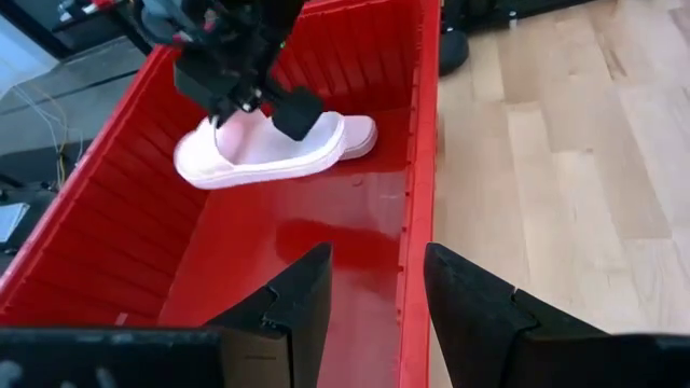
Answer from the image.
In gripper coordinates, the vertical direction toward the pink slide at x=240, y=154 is down.
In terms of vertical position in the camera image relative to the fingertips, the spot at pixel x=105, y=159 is further up.
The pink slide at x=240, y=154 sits 0.358m from the gripper's fingertips.
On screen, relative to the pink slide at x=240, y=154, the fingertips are lower.
